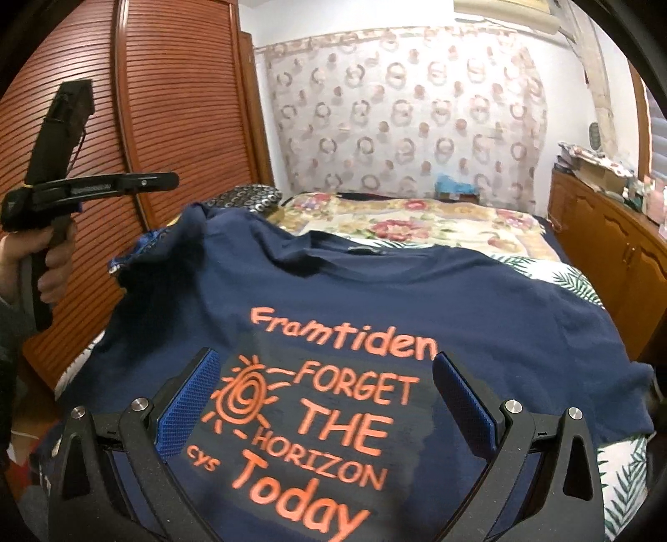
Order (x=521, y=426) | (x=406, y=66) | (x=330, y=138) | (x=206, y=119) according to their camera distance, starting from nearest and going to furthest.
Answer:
(x=521, y=426) < (x=206, y=119) < (x=406, y=66) < (x=330, y=138)

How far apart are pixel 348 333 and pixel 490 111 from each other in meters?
2.057

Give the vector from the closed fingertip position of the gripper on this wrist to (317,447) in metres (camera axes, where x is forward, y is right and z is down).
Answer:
(0.017, -0.007, 0.079)

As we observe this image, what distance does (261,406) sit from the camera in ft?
0.576

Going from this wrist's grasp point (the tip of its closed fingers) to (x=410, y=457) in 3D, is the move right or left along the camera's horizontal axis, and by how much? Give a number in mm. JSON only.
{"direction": "right", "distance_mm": 53}

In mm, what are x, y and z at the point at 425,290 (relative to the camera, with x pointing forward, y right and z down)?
(273, 110, 15)

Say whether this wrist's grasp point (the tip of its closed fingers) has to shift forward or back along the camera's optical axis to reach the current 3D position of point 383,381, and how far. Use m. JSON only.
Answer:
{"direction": "forward", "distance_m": 0.058}

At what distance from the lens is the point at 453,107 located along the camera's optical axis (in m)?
1.441

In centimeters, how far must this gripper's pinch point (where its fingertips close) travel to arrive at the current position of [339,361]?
9.1

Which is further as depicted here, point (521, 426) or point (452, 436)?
point (452, 436)

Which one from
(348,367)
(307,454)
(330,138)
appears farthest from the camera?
(330,138)

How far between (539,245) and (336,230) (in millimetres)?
935

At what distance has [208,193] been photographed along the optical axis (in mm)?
1010

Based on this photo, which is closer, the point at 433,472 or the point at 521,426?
the point at 521,426

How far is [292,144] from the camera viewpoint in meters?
2.052

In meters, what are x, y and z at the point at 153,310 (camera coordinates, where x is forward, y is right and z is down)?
(0.255, -0.207, 0.041)

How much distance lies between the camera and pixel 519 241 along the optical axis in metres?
0.883

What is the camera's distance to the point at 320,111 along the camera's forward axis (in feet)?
5.934

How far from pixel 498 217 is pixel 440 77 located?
1212mm

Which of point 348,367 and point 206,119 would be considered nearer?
point 348,367

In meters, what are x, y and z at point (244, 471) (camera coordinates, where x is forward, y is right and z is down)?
(0.133, -0.057, 0.135)

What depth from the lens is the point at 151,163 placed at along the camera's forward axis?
0.706 m

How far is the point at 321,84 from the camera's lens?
167.0 cm

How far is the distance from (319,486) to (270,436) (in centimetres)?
5.1

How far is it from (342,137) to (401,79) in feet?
2.312

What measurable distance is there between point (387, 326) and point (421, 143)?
76.31 inches

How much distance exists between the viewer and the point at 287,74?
5.516 feet
